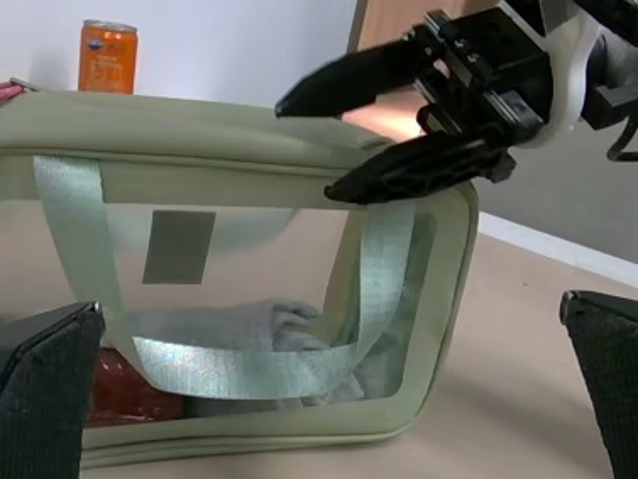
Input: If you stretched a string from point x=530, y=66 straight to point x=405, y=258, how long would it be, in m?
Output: 0.097
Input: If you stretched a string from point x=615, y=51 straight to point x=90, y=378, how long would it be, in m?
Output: 0.304
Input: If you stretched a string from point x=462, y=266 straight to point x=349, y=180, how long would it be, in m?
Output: 0.085
